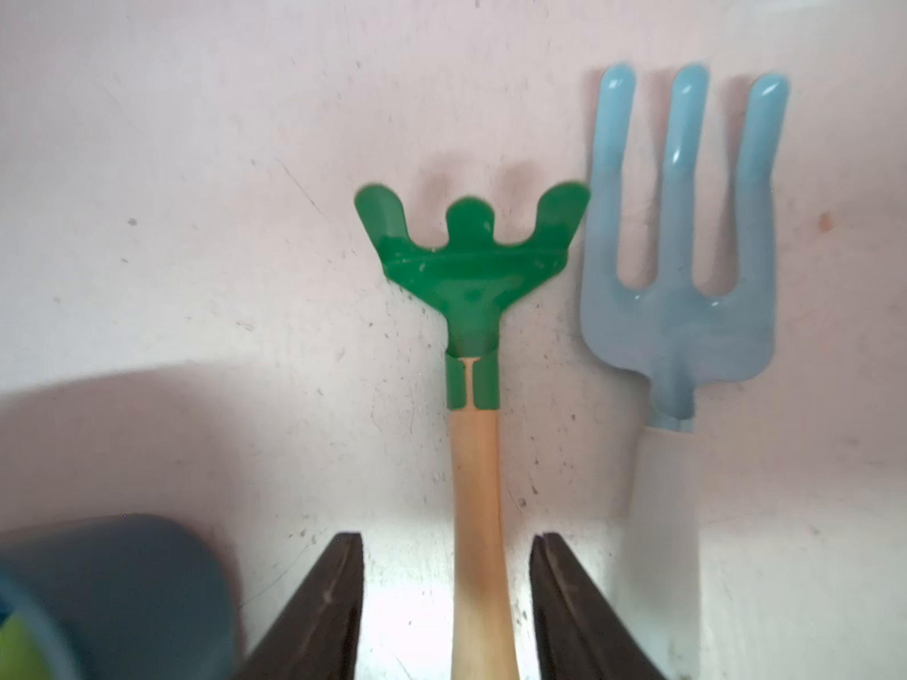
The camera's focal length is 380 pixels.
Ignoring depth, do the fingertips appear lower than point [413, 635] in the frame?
no
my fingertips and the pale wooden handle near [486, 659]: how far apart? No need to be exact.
approx 5 centimeters
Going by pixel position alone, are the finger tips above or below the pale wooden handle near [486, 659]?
above
